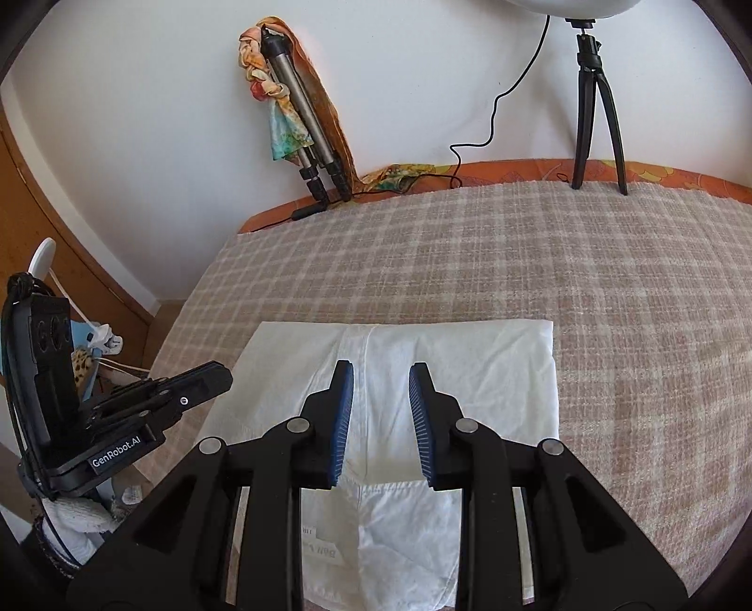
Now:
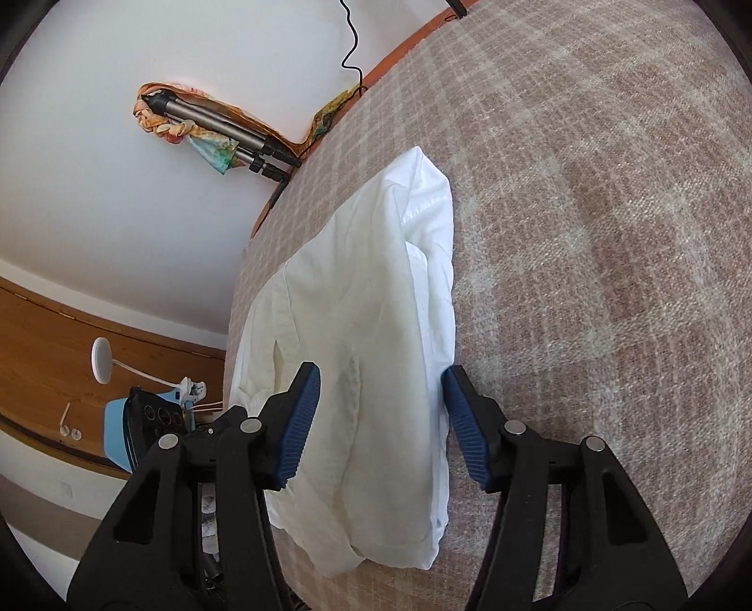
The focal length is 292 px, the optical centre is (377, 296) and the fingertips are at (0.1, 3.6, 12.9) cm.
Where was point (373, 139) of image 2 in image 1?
[468, 251]
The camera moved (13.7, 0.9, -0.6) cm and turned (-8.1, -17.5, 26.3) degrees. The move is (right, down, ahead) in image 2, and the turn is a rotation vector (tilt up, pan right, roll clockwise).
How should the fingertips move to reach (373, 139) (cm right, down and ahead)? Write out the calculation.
In image 1: (468, 251)
Lens distortion: noticeable, but triangulation still works here
With the camera's turn undone = (468, 251) rotated by (8.1, 17.5, -26.3) degrees = (535, 132)
Parallax in x = 535 − 373 = 162 px
Pixels from centre = 535 − 377 = 158 px
Depth = (focal length × move right − pixels from centre × move ahead) ÷ parallax = (292 × 13.7 − 158 × (-0.6)) ÷ 162 = (4000.4 − (-94.8)) ÷ 162 = 4095.2 ÷ 162 = 25.3 cm
Right of the camera ≈ -0.4 cm
Down from the camera ≈ -15.2 cm
From the fingertips = (right, down, depth) − fingertips = (-0.4, -15.2, 25.3) − (0.1, 3.6, 12.9) = (-0.5, -18.8, 12.4) cm
If I closed now, would that point be between the fingertips? no
